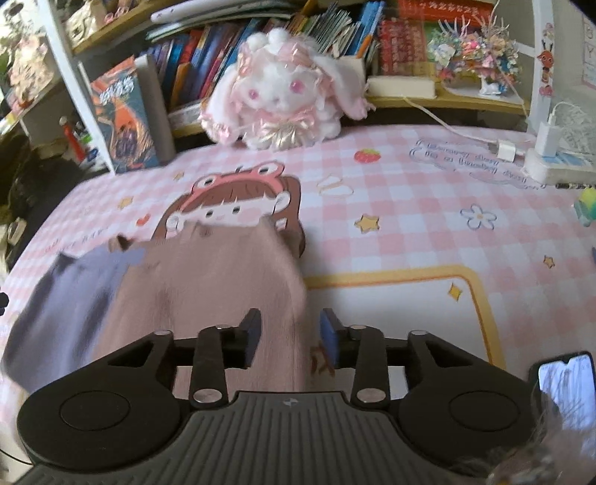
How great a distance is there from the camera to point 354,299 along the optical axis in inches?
8.41

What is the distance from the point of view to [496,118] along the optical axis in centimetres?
37.8

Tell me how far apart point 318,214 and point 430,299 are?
14.6cm

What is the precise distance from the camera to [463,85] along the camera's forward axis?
39.0 centimetres

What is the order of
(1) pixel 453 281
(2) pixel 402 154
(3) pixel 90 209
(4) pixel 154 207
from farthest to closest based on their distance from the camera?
1. (3) pixel 90 209
2. (4) pixel 154 207
3. (2) pixel 402 154
4. (1) pixel 453 281

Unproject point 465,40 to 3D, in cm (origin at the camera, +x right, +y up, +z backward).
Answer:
(30.8, 36.0, -30.4)

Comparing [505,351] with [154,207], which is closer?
[505,351]

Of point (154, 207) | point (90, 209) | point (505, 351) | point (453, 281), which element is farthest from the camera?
point (90, 209)

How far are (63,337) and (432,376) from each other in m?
0.345

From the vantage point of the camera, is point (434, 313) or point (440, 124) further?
point (440, 124)

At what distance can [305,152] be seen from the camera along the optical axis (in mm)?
391

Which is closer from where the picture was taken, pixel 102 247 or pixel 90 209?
pixel 102 247

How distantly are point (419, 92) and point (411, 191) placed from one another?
0.791 feet

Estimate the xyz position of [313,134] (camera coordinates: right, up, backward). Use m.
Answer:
(0.037, 0.169, -0.390)

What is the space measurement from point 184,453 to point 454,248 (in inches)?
10.09

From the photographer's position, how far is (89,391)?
1.80 inches

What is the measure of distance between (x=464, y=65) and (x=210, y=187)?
49.2 cm

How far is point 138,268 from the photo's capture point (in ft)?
0.869

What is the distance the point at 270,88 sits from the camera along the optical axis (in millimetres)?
320

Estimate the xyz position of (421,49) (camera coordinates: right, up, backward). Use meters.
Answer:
(0.244, 0.364, -0.370)

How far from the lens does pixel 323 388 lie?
0.164 m

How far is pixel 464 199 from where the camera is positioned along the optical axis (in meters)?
0.263

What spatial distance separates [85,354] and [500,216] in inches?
17.77
